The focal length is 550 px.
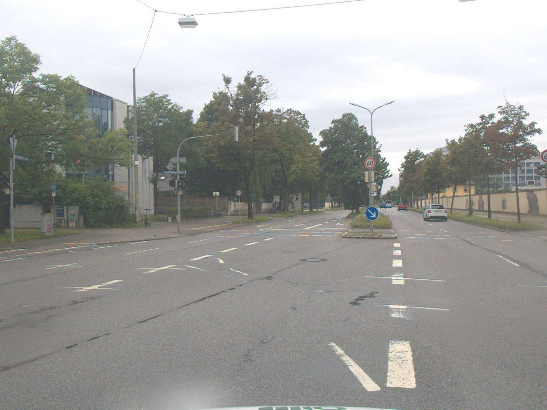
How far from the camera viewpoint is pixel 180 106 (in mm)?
50743

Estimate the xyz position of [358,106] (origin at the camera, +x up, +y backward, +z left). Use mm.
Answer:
(8727, -50989, -7828)

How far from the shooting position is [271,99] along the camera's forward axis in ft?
170

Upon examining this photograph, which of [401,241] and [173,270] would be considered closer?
[173,270]

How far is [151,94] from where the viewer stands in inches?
2035

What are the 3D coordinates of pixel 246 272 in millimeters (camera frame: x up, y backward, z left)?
(-1459, -12549, 612)

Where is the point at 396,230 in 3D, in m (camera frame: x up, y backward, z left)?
(-1.34, -30.09, -6.68)

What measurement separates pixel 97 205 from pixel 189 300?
33.1 metres

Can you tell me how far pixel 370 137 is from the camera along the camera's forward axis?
61963 millimetres

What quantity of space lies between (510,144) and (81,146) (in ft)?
77.5

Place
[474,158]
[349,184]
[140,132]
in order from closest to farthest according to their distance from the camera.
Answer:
[474,158]
[140,132]
[349,184]

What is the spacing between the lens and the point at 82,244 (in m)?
26.4

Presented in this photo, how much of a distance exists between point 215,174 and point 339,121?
56.6 feet

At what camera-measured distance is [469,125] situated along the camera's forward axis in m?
39.9

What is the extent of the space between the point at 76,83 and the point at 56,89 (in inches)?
49.2

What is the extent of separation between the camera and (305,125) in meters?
72.7

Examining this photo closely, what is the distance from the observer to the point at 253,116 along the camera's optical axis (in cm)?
5166

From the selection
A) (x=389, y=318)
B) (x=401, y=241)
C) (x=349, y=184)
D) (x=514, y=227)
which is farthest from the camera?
(x=349, y=184)

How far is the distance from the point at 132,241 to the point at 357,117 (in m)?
41.5

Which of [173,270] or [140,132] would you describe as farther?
[140,132]

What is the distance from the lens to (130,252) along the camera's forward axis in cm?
2036

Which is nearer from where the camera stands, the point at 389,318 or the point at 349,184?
the point at 389,318

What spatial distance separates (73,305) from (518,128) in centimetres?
2805
